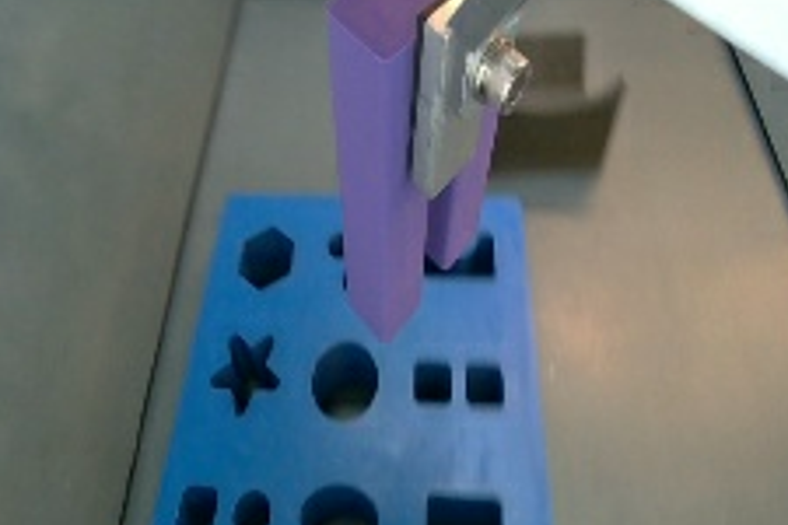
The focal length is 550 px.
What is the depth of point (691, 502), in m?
0.350
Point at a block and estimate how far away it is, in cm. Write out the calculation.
Position in the image: (327, 481)
Endpoints: (182, 404), (542, 435)
Size in pixels = sqrt((542 - 182)^2 + (435 - 404)^2) = 361 px
Physical size: about 22.5 cm
Depth = focal length * physical size / size in pixels = 550 * 22.5 / 361 = 34.3 cm
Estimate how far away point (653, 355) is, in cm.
40.0
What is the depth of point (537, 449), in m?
0.324
